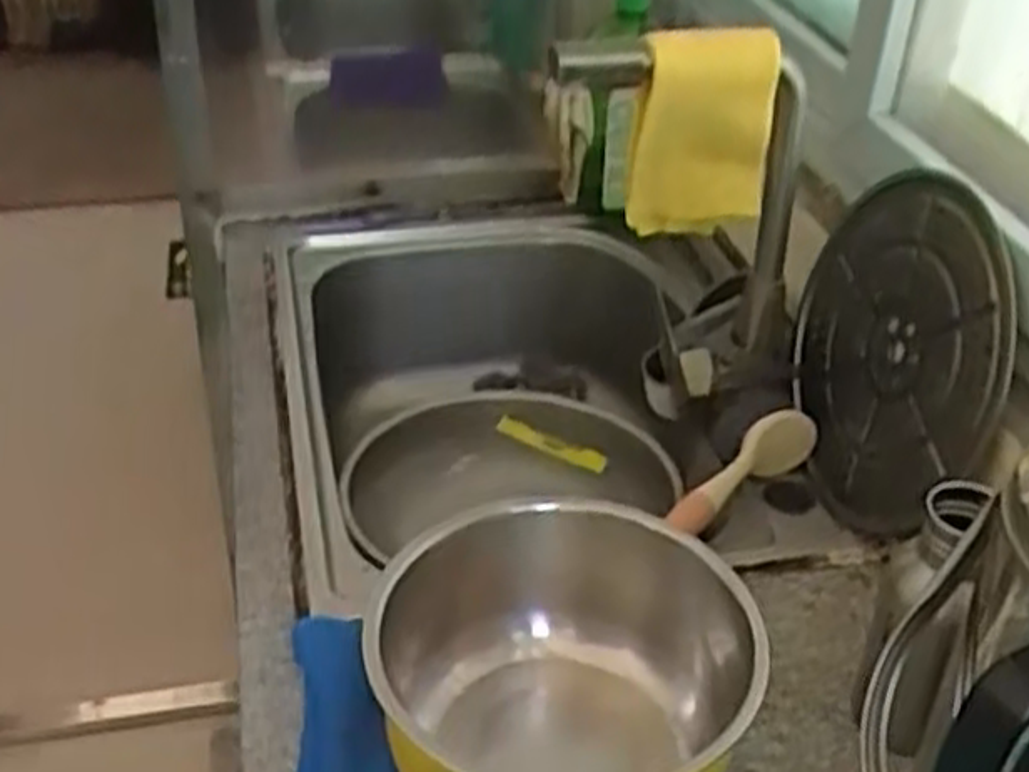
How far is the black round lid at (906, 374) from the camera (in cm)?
85.4
